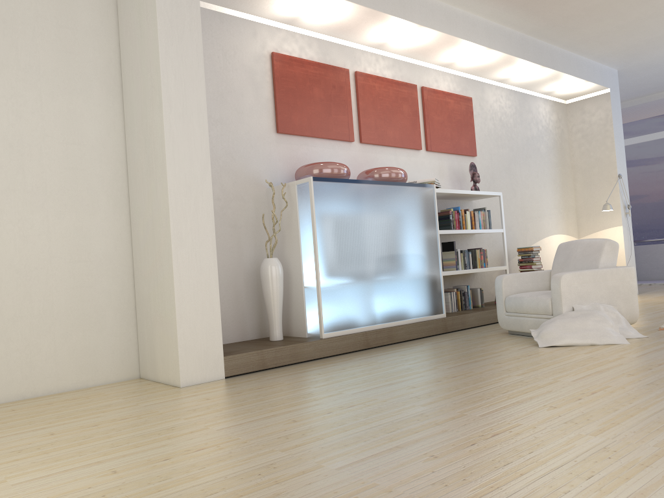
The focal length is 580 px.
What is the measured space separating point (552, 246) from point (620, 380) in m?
5.91

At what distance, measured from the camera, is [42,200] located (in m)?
4.20

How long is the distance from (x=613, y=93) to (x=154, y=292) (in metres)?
7.93

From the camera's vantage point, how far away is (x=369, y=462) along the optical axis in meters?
2.19

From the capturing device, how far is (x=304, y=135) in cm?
579

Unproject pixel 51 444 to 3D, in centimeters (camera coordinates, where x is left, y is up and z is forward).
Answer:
(136, -95, 279)

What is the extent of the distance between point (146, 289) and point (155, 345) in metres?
0.44

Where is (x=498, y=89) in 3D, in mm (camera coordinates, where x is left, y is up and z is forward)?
(-2379, 2268, 8193)

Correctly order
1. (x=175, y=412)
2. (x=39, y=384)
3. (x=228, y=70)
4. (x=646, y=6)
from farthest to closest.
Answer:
(x=646, y=6)
(x=228, y=70)
(x=39, y=384)
(x=175, y=412)

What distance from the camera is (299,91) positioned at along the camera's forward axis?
19.0 feet

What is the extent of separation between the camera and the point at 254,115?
544cm

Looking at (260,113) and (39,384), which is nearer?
(39,384)

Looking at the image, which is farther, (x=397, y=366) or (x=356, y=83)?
(x=356, y=83)

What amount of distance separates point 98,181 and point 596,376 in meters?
3.77

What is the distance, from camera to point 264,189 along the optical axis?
5454 millimetres

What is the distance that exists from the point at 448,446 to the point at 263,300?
324 cm

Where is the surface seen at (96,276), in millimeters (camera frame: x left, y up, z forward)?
(1806, -211, 4406)

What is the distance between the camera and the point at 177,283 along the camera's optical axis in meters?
4.06

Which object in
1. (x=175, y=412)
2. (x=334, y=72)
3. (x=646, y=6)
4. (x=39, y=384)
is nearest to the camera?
(x=175, y=412)

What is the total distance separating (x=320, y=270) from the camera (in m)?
4.94

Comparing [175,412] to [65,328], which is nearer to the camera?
[175,412]

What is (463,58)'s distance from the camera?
7.14m

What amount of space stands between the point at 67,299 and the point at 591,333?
403cm
